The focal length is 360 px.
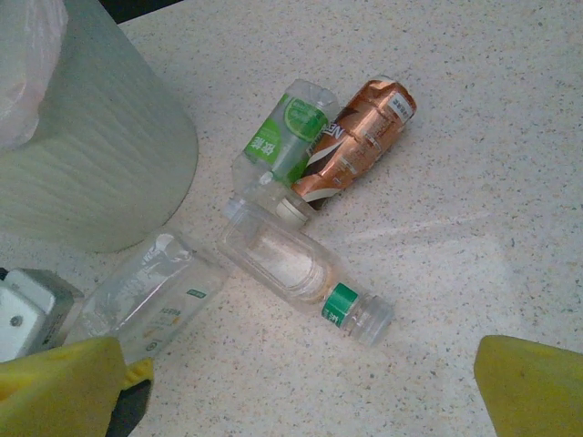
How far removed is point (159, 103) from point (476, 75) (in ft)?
1.08

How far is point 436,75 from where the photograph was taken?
38.2 centimetres

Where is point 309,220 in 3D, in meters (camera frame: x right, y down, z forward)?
(0.017, -0.001, 0.368)

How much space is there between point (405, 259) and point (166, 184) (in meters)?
0.26

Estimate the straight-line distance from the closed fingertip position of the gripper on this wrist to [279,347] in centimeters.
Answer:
25.6

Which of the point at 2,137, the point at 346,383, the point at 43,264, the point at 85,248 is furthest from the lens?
the point at 43,264

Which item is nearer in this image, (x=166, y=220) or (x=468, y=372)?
(x=468, y=372)

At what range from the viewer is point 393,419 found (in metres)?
0.29

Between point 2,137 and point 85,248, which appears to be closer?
point 2,137

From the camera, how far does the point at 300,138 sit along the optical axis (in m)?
0.34

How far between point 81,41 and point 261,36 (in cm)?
27.0

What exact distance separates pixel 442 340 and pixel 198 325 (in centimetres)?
23.2

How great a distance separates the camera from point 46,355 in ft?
0.26

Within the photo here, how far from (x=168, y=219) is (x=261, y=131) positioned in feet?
0.51

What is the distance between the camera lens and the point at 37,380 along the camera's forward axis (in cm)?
6.7

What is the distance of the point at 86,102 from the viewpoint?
0.27m

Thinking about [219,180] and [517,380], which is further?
[219,180]

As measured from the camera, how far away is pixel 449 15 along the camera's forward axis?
0.40 metres

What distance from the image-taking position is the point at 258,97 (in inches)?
17.29

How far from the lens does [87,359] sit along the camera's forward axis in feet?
0.26

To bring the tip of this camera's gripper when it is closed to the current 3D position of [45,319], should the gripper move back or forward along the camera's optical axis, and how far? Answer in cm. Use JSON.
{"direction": "forward", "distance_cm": 10.1}

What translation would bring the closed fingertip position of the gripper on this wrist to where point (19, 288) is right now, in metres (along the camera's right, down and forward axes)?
(-0.155, 0.003, 0.106)

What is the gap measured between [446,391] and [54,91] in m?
0.37

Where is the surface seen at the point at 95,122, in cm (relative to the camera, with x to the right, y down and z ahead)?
(-15.7, -7.9, 28.0)

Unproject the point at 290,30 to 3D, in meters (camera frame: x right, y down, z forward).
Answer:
(-0.004, -0.250, 0.461)

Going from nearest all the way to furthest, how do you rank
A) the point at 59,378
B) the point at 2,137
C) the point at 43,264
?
the point at 59,378 < the point at 2,137 < the point at 43,264

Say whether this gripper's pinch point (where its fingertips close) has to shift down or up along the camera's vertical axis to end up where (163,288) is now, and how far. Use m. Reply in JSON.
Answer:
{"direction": "down", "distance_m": 0.022}
